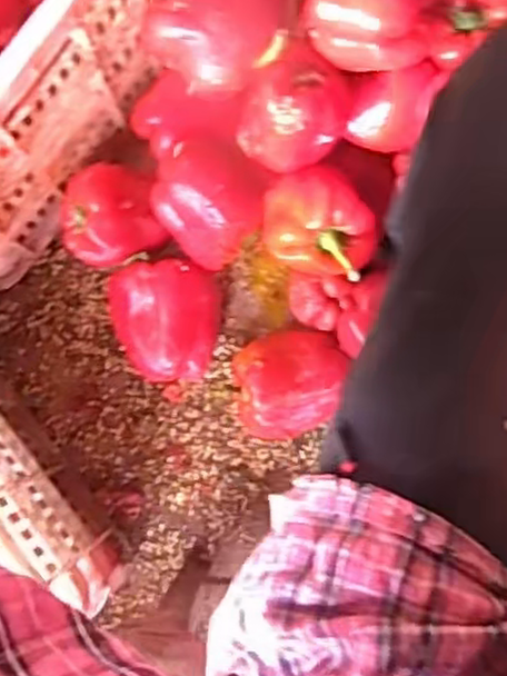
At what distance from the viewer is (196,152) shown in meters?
0.75

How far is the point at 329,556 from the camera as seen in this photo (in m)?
0.37

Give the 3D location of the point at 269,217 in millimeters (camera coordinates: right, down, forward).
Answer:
(16, -115, 741)

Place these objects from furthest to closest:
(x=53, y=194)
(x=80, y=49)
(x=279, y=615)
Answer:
1. (x=53, y=194)
2. (x=80, y=49)
3. (x=279, y=615)

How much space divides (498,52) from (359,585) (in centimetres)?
26.8

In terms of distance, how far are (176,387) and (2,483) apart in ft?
0.78

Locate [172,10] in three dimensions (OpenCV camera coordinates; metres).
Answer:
(-0.066, -0.269, 0.644)

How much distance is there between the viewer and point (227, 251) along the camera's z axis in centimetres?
74.4

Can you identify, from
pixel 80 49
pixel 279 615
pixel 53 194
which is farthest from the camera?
pixel 53 194

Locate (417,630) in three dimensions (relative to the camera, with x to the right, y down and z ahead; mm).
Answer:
(73, 130, 346)

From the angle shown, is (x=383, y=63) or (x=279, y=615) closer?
(x=279, y=615)

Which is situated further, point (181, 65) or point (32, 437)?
point (32, 437)

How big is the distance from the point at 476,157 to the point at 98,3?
377mm

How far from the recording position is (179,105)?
2.449ft

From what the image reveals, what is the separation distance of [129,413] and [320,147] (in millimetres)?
345

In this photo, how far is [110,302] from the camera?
0.83 m

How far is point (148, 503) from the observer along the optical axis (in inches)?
33.05

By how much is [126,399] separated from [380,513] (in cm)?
50.9

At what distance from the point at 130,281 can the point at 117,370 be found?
11.2cm

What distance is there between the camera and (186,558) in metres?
0.83

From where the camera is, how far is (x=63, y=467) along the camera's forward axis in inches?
32.31

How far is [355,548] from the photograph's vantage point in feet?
1.22
